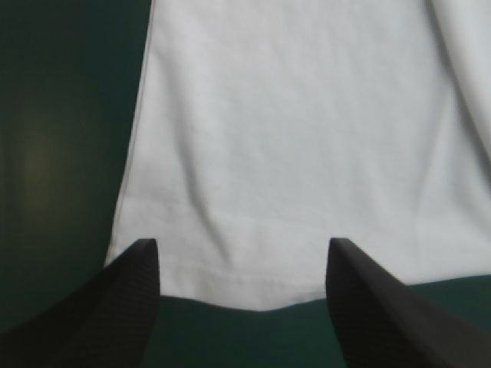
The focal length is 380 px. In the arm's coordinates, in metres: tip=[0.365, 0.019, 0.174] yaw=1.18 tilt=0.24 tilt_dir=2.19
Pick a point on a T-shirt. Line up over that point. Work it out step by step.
T-shirt: pixel (307, 138)
Where the gripper would land: (223, 198)
Gap right in the picture ≈ 0.048 m
Gap up in the picture ≈ 0.032 m
Picture right, in the arm's axes = (cos(yaw), sin(yaw)) = (cos(1.18), sin(1.18)) = (0.381, 0.925)
Picture up, in the arm's axes = (-sin(yaw), cos(yaw)) = (-0.925, 0.381)
Move = gap right × picture right + gap up × picture up = 0.048 × (0.381, 0.925) + 0.032 × (-0.925, 0.381) = (-0.011, 0.057) m
Target = tip + move = (0.365, 0.019) + (-0.011, 0.057) = (0.354, 0.076) m
Length of the move = √((-0.011)² + 0.057²) = 0.058 m
Lined up to begin with (within 0.02 m)? 0.058 ≥ 0.02, so no
